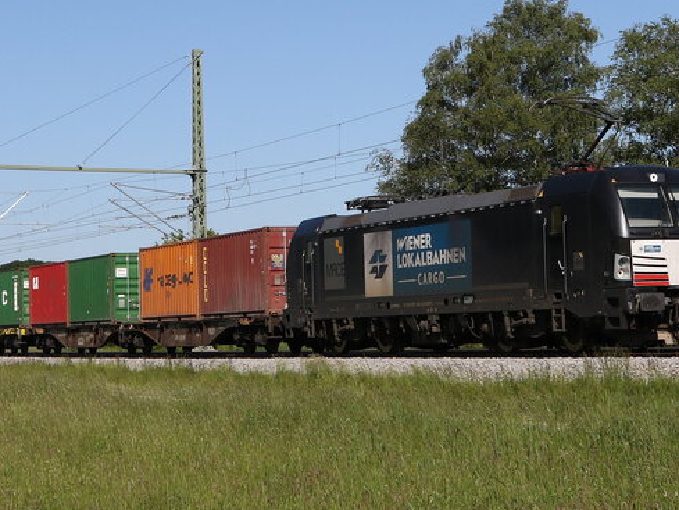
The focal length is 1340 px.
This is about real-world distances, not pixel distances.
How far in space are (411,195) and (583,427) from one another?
49.3 meters

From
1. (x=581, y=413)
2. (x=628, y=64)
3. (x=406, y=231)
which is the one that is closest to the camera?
(x=581, y=413)

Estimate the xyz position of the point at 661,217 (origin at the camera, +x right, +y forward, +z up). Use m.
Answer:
(6.45, 27.52, 0.78)

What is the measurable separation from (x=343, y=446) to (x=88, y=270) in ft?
110

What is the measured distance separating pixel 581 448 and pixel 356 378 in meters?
9.77

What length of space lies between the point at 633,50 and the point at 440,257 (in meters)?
30.8

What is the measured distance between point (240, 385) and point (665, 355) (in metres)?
8.07

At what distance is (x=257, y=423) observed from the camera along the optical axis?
19.0 metres

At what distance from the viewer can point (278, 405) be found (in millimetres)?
20503

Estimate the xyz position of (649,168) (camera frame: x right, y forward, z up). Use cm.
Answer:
(638, 2822, 181)

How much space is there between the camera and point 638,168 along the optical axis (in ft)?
92.3

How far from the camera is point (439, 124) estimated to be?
64330mm

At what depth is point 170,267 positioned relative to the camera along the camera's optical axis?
43702 millimetres

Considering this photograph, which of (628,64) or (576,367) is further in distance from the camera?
(628,64)

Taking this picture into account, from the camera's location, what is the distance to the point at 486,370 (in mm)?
23443

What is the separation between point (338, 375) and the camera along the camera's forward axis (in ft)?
80.3

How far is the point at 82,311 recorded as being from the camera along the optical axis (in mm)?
48920

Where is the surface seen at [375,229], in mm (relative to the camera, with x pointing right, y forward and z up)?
(896, 34064, 643)

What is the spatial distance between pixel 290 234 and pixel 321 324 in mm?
3373

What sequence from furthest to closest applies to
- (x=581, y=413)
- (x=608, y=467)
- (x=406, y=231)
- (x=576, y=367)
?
(x=406, y=231)
(x=576, y=367)
(x=581, y=413)
(x=608, y=467)

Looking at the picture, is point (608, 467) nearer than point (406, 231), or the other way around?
point (608, 467)

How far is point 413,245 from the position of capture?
3256 cm

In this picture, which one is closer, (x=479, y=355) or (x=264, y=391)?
(x=264, y=391)
